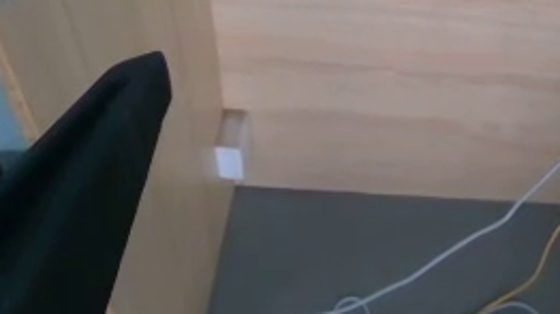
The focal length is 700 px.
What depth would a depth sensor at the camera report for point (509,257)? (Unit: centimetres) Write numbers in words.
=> one hundred eighteen centimetres
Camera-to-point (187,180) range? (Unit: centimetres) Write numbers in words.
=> ninety-seven centimetres
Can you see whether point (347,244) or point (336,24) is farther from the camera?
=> point (347,244)
